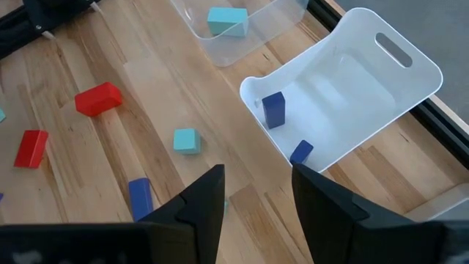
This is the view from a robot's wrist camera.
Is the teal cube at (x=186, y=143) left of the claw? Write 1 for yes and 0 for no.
1
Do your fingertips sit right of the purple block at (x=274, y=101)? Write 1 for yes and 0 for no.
0
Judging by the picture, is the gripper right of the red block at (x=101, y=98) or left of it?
Right.
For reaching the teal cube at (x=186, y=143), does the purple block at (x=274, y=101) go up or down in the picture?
Down.
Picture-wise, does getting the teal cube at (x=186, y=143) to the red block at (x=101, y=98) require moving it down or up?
Up.
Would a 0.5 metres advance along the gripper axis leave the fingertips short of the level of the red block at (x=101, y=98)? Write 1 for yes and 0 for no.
0
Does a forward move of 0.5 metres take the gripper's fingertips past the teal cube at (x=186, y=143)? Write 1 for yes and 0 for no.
1
